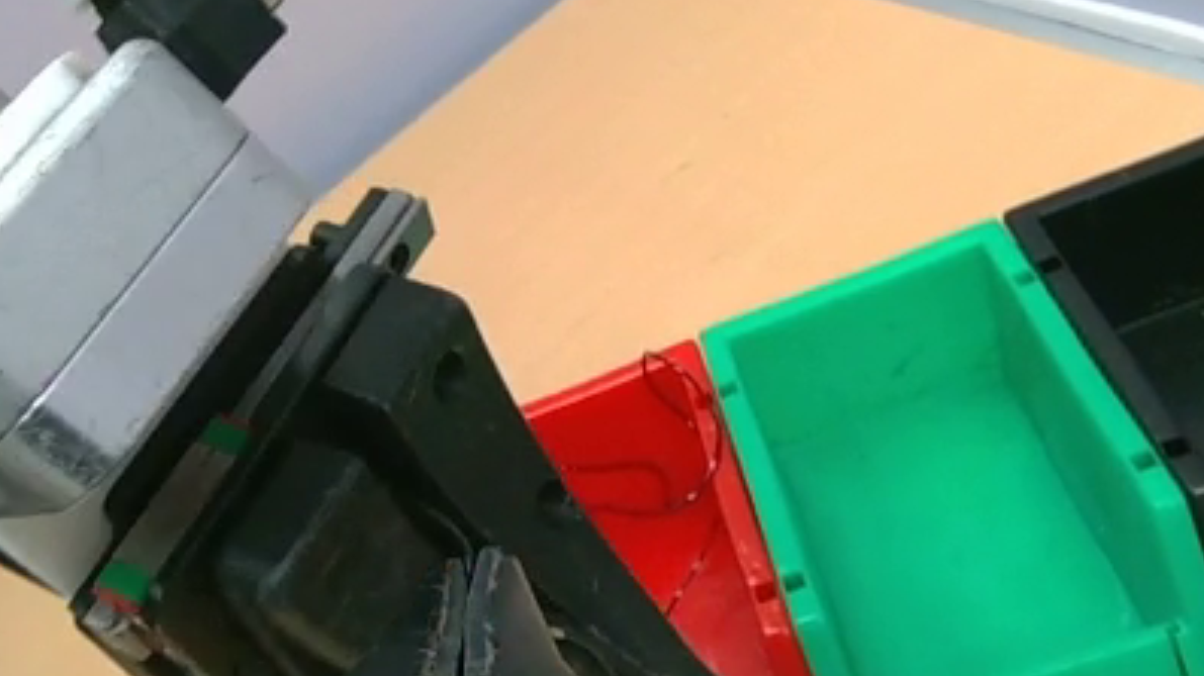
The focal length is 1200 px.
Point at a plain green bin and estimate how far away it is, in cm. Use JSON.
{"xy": [975, 516], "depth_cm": 45.8}
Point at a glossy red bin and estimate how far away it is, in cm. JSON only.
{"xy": [638, 441], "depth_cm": 49.3}
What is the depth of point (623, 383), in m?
0.473
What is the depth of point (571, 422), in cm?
48.6
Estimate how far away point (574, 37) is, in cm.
78.8
